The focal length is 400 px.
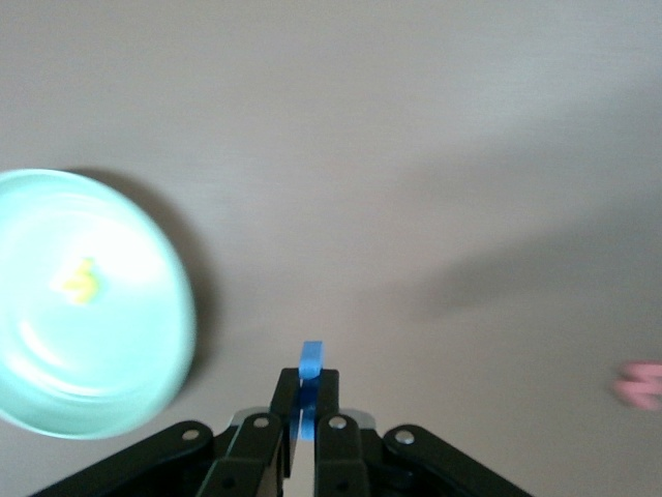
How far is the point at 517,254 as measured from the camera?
0.899ft

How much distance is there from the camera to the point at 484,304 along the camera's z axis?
0.925 feet

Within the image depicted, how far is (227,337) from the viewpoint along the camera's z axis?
0.993 feet

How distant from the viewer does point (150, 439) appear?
0.352 ft

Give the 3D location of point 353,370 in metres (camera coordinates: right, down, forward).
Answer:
(0.014, 0.087, 0.299)

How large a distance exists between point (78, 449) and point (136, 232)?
201 mm

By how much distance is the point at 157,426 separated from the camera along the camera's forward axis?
0.323 meters

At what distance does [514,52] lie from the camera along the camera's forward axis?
0.831 feet

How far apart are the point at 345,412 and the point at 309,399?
1.09 inches

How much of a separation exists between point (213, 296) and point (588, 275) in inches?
10.45

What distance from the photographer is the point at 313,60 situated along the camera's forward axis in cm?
26.5

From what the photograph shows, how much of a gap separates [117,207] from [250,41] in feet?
0.476

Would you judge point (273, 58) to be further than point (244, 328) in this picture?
No

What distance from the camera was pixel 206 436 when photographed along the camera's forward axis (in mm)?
109

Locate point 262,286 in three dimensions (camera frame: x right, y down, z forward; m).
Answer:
(-0.053, 0.024, 0.294)

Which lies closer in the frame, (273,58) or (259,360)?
(273,58)

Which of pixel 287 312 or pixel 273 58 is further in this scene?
pixel 287 312
